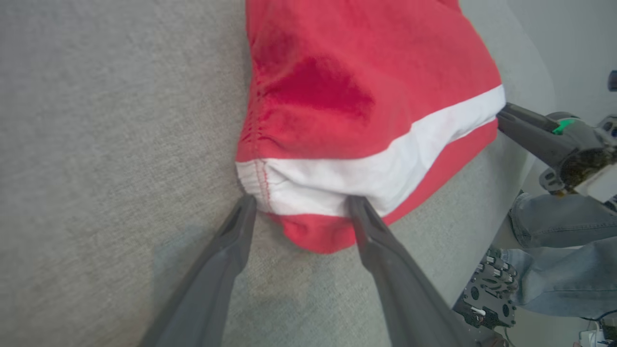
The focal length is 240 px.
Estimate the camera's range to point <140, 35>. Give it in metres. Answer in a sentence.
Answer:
Relative to the camera, point <140, 35> sits at a depth of 0.110 m.
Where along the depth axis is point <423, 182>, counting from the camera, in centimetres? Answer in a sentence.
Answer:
The camera is separated from point <423, 182> by 15.1 cm.
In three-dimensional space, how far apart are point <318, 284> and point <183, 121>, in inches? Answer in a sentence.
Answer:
The 3D distance between point <318, 284> and point <183, 121> comes to 4.2 in.
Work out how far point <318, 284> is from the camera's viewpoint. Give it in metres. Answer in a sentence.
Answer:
Looking through the camera, point <318, 284> is about 0.127 m away.
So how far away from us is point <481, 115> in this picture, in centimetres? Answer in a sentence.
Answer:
Point <481, 115> is at a depth of 16.8 cm.
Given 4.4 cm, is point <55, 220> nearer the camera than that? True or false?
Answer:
False.
